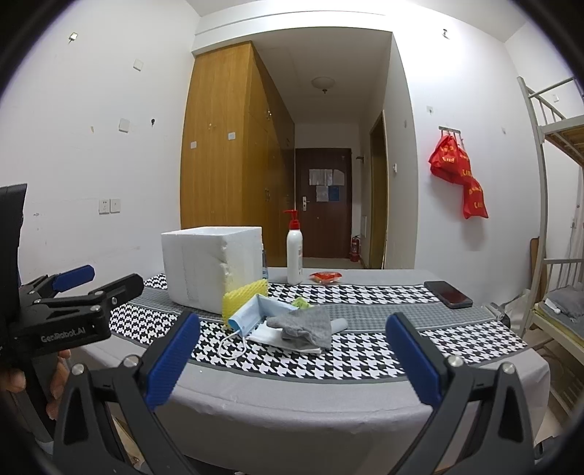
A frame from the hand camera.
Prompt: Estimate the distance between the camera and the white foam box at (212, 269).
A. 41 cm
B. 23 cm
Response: A

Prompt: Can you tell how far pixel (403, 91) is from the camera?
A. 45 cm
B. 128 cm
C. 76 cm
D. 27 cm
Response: B

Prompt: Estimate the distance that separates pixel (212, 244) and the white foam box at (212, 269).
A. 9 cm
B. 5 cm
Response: B

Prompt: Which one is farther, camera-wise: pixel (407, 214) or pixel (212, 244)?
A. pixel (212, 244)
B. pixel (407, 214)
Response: B

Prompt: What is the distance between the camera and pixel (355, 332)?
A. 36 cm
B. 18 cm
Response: A

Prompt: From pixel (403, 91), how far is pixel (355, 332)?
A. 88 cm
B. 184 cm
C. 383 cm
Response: B

